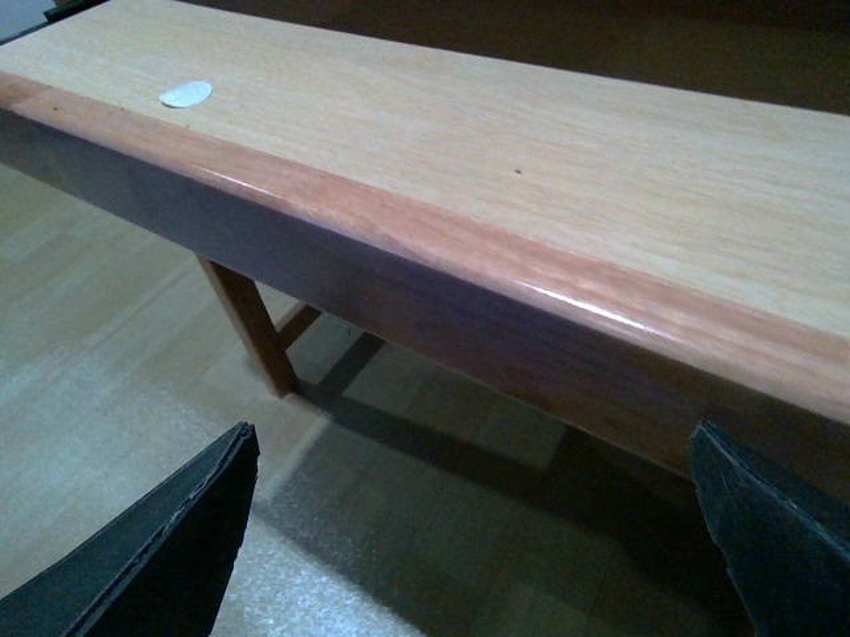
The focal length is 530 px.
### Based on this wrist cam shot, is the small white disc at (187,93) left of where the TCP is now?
Yes

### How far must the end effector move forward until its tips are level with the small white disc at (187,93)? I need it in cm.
19.4 centimeters

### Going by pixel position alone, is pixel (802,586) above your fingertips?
No

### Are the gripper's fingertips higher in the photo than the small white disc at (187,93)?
No

